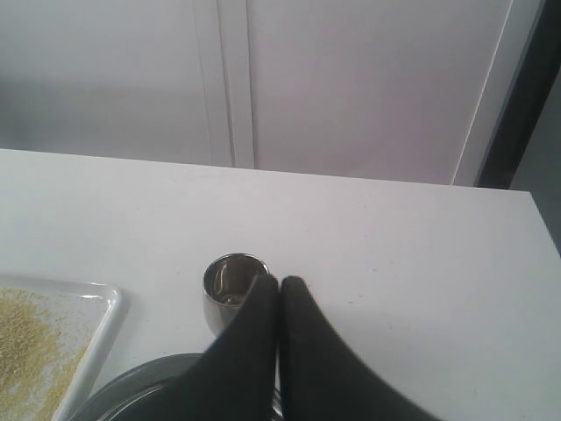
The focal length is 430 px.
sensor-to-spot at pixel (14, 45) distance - 1172 millimetres.
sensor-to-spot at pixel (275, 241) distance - 598 millimetres.
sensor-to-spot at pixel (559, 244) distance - 810 millimetres.
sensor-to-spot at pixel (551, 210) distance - 848 millimetres.
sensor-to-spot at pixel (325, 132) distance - 1153 millimetres.
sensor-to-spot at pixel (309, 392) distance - 66 millimetres.
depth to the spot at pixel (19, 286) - 541 millimetres.
